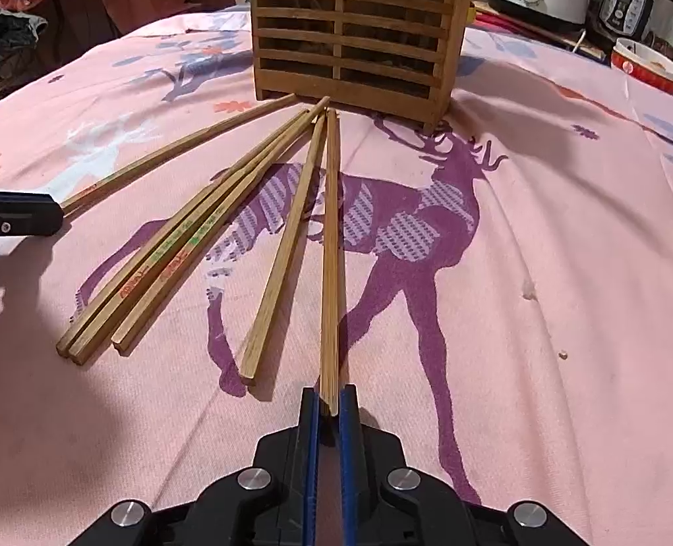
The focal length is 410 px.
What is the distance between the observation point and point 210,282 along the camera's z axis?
0.161m

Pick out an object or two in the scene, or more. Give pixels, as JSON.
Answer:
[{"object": "bowl", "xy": [646, 67]}]

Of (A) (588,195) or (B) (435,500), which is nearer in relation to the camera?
(B) (435,500)

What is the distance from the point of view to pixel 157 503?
0.100 meters

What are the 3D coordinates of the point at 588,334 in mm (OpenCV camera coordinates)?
(105, 24, 144)

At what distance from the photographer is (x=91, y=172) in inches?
8.70

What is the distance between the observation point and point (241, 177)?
206 mm

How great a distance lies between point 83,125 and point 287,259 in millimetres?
243

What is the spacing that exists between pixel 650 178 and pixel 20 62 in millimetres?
2165

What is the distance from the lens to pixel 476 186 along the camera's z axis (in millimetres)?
198

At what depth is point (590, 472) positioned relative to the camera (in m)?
0.105

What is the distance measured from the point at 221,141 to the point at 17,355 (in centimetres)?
17.1

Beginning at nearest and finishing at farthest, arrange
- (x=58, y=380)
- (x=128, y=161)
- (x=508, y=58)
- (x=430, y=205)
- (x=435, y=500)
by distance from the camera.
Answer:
(x=435, y=500), (x=58, y=380), (x=430, y=205), (x=128, y=161), (x=508, y=58)

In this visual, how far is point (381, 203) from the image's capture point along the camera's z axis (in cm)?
19.6

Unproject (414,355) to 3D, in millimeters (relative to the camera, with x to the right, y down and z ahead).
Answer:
(28, 29, 139)

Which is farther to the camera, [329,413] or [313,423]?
[329,413]

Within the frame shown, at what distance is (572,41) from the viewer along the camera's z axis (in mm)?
618

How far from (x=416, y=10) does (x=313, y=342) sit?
8.06 inches
